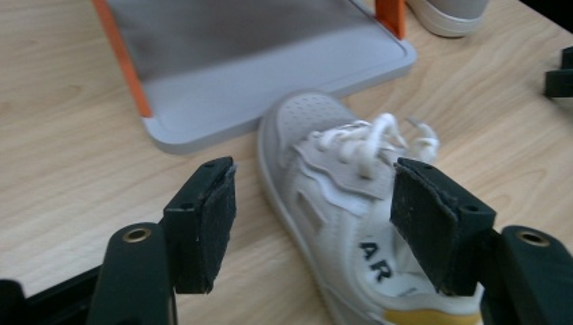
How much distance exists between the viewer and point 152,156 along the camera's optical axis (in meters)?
0.192

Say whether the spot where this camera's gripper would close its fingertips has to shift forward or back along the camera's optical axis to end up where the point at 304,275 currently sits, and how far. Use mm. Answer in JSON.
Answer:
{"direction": "forward", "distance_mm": 52}

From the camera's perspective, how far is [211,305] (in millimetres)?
151

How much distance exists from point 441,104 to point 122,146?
0.836ft

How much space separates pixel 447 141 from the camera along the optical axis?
0.233 metres

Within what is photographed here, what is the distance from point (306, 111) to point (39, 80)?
0.197m

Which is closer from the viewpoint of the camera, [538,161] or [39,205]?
[39,205]

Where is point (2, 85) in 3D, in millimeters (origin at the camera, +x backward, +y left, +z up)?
(-205, 200, 54)

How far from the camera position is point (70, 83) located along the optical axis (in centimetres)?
21.4

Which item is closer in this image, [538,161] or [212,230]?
[212,230]

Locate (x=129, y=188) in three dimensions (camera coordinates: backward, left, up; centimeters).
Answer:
(-17.9, 9.6, -1.6)

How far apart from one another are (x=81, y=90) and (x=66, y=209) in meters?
0.095

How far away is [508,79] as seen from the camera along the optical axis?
288 millimetres

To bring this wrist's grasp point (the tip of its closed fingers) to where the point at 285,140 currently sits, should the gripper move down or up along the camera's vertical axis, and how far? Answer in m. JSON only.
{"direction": "up", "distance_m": 0.020}

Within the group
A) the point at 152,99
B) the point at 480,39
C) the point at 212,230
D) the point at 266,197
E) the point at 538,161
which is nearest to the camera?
the point at 212,230

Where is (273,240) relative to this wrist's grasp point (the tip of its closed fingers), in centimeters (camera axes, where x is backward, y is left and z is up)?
(-6.0, 1.7, -3.8)

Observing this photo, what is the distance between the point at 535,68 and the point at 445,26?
10.4 cm

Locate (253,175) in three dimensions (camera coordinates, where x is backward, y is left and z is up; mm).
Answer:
(-194, 22, -8)

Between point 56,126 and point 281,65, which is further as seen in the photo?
point 281,65

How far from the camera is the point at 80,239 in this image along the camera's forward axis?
0.526ft

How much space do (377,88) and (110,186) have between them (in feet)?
0.713

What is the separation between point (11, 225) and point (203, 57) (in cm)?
16.6

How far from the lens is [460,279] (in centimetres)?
7.0

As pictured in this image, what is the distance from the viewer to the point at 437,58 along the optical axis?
0.952 ft

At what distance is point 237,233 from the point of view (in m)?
0.173

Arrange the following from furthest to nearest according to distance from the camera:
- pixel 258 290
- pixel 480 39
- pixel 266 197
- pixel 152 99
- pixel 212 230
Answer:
pixel 480 39 → pixel 152 99 → pixel 266 197 → pixel 258 290 → pixel 212 230

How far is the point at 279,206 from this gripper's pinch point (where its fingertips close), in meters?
0.058
